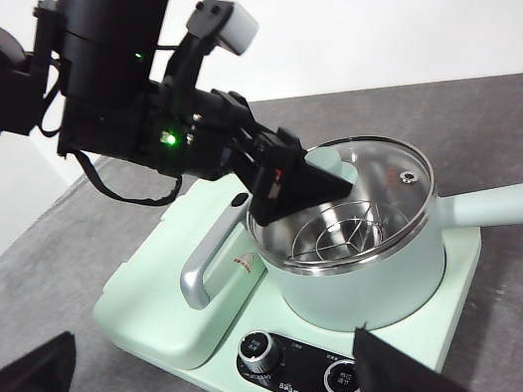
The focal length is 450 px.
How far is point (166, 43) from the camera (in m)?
0.917
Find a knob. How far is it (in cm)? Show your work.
Position in the image: (260, 353)
Endpoints: (244, 336), (275, 367)
Span in the image = sqrt((275 - 244)**2 + (367 - 336)**2) = 44 px
True span ~ 3.8 cm
Depth = focal length * true span / span in the image = 450 * 3.8 / 44 = 38.9 cm
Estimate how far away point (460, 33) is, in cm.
62.3
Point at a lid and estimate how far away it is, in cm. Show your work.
Position in the image: (339, 236)
Endpoints: (254, 239), (431, 170)
Span in the image = sqrt((431 - 254)**2 + (239 - 170)**2) = 190 px
True span ~ 15.0 cm
Depth = focal length * true span / span in the image = 450 * 15.0 / 190 = 35.5 cm
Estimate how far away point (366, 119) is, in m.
0.695
